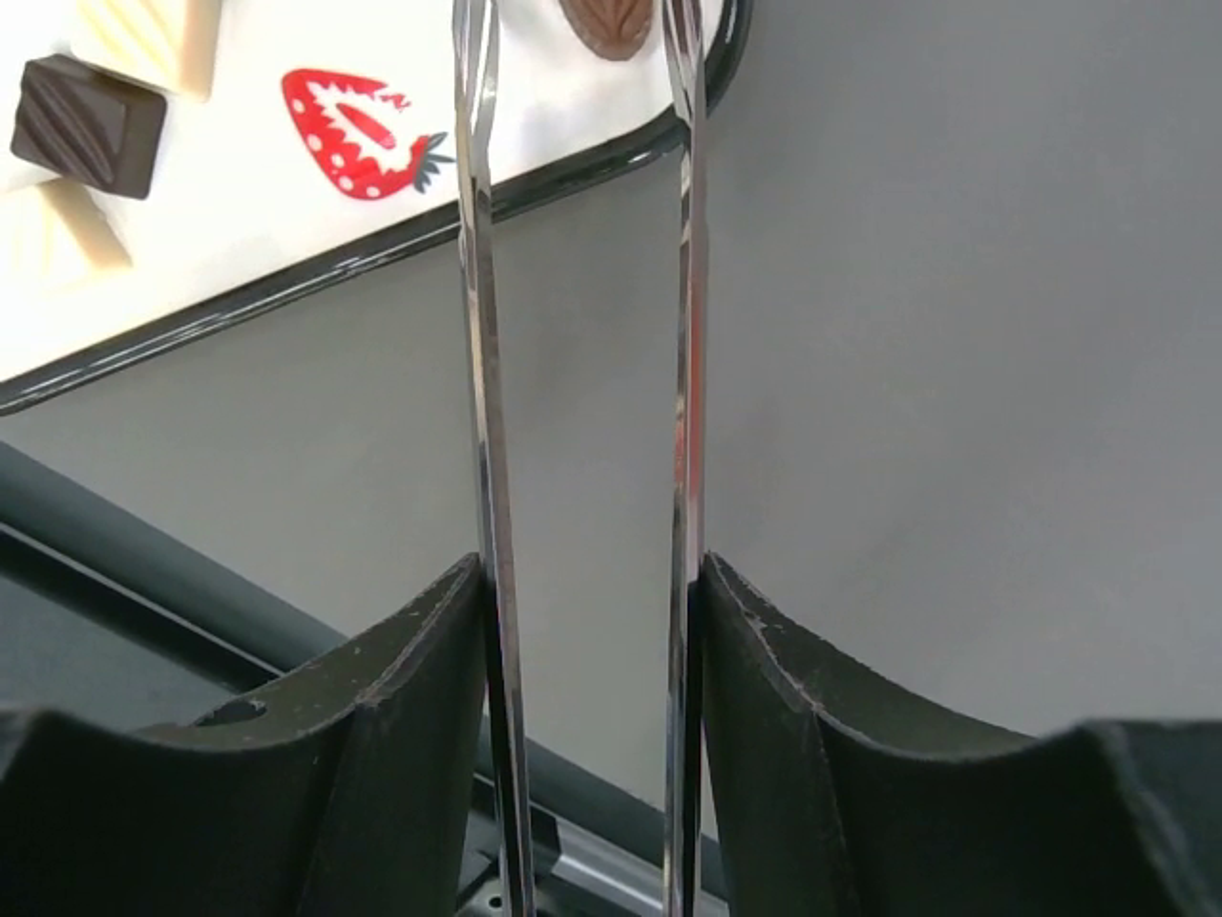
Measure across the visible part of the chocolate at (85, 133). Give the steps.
Real size ≈ 2.6 cm
Edges: (69, 176), (107, 76)
Apparent size = √((107 - 69)² + (176 - 76)²) = 107 px
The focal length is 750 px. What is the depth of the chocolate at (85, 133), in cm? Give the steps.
Distance = focal length × real size / apparent size = 750 × 2.6 / 107 = 18.2 cm
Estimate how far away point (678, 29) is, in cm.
18.6
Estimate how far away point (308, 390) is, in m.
0.223
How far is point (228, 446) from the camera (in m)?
0.227
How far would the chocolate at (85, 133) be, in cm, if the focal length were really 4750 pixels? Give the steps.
Distance = focal length × real size / apparent size = 4750 × 2.6 / 107 = 115.4 cm
